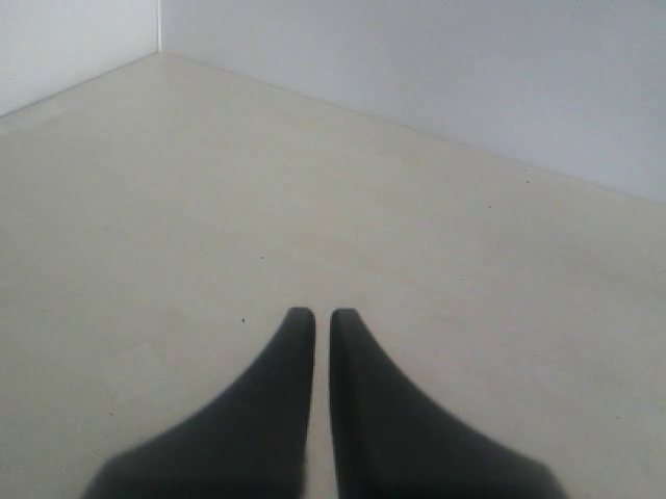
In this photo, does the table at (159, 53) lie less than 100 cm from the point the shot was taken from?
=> yep
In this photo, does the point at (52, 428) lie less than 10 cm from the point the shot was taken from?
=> nope
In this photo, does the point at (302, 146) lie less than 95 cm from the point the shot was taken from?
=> yep
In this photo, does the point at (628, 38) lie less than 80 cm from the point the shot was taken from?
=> yep
